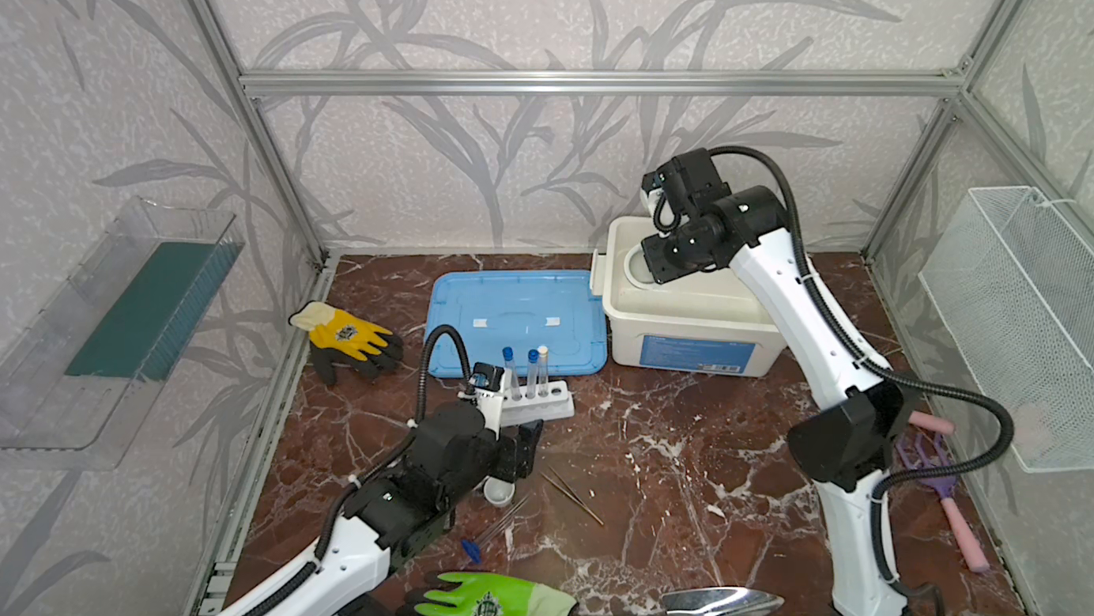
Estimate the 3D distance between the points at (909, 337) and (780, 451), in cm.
43.0
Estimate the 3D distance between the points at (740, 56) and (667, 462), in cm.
68.1
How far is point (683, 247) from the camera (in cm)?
72.2
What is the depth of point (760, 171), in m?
1.151
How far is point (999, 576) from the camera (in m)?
0.839
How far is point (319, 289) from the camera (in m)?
1.218
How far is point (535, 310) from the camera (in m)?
1.139
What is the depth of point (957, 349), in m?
0.845
